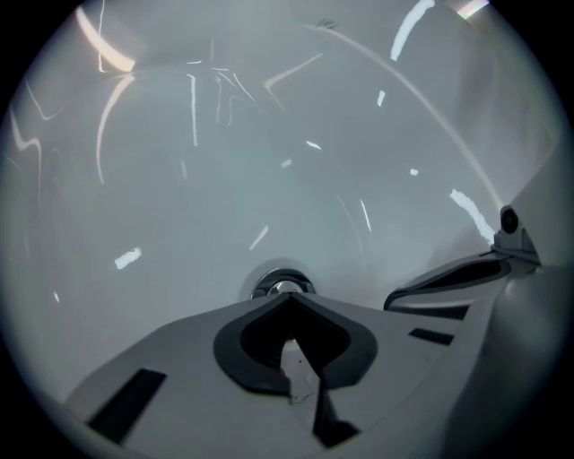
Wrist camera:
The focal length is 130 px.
### If I'm looking through this camera, how far away is the point at (x=324, y=156), in cm?
14.8 cm.

### Could you tell me how far apart the point at (x=379, y=238) and the point at (x=344, y=241) really are, in cm?
5.3 cm.

### What's the range from the camera to the point at (x=221, y=141), in cm?
12.0 cm.

### how far away is the point at (x=324, y=156) from the point at (x=330, y=243)
[cm]
10.2 cm.

### I'd like the distance from the camera to the point at (x=324, y=222). [cm]
13.8 cm.

### What's the camera depth reading for the point at (x=282, y=246), in cm?
12.1 cm.

### Depth reading at the point at (x=330, y=243), in cm?
13.7 cm.

### The point at (x=221, y=141) to the point at (x=282, y=246), how far, in cm?
12.7 cm.

